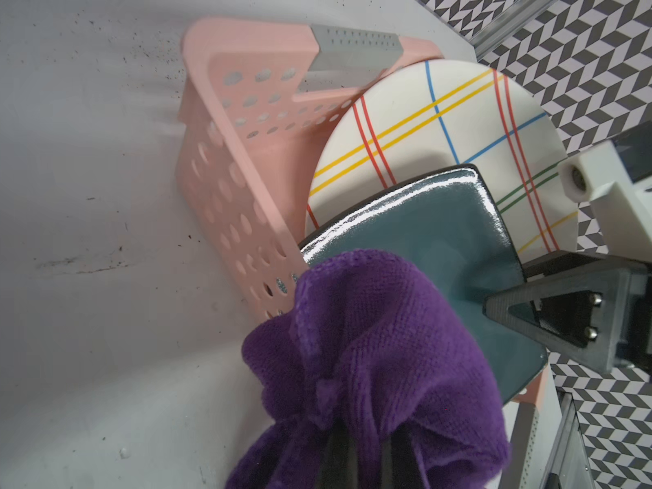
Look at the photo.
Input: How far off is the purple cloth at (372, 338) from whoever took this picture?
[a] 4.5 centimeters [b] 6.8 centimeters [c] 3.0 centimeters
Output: [b]
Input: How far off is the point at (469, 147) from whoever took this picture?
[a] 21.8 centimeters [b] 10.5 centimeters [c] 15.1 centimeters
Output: [a]
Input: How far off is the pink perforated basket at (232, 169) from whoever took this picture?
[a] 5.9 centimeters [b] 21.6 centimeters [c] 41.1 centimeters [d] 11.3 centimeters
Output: [d]
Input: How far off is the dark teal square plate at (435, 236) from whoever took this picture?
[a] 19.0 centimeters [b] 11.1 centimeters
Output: [a]
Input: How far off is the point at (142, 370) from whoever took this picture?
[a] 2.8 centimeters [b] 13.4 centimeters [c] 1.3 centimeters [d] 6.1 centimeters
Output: [b]
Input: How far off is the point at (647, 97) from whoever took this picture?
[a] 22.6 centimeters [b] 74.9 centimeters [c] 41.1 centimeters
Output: [c]
